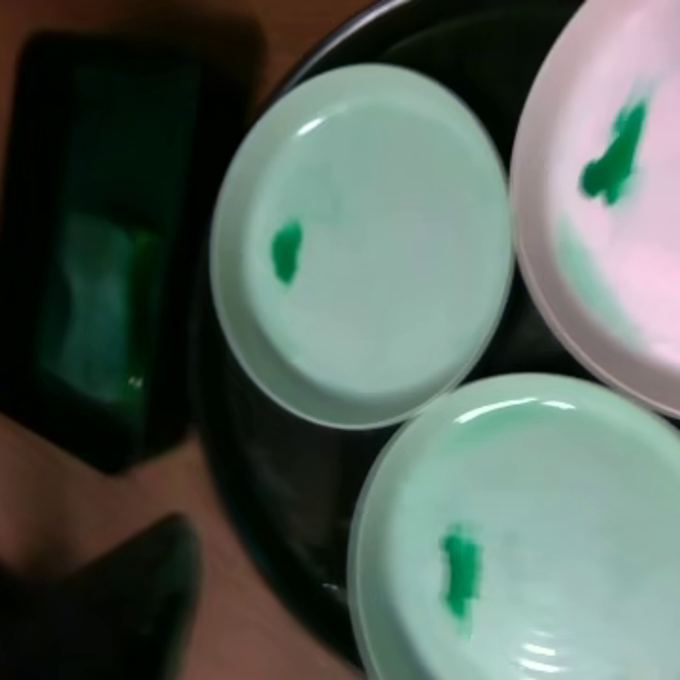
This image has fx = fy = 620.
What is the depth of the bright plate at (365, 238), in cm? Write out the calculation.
Real size ≈ 18.2 cm
Edge pixels: (360, 67), (360, 427)
Size in the image = 427 − 67 = 360 px
Distance from the camera = focal length × real size ÷ size in the image = 620 × 18.2 ÷ 360 = 31.3 cm
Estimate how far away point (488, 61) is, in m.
0.29
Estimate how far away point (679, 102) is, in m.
0.24
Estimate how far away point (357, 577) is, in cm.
30.3
